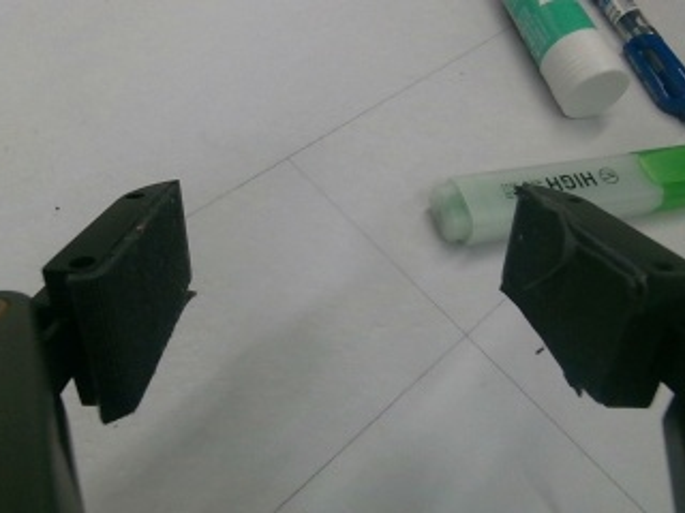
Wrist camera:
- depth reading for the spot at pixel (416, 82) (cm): 21
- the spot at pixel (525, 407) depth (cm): 14
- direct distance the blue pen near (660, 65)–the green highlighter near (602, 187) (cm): 9
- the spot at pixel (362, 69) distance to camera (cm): 21
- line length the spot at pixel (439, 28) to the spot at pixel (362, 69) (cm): 5
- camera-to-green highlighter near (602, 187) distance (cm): 17
